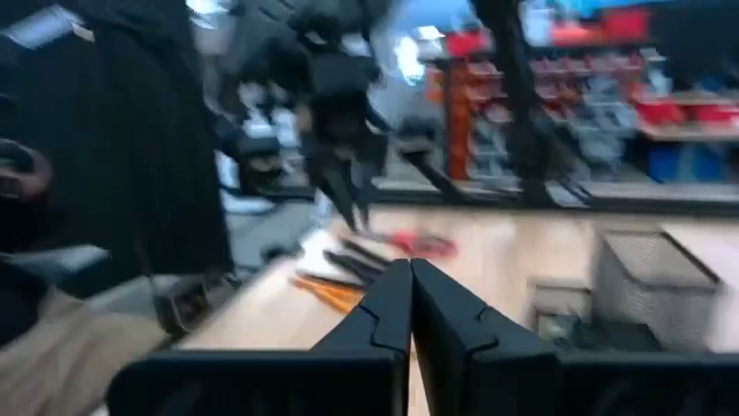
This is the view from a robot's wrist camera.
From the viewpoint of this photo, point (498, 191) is 25.7 in away.
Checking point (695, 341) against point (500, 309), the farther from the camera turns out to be point (500, 309).
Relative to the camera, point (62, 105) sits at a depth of 58.0 in.
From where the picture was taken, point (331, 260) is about 19.4 in away.
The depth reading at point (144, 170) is 64.5 in.
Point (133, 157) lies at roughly 63.3 in from the camera.
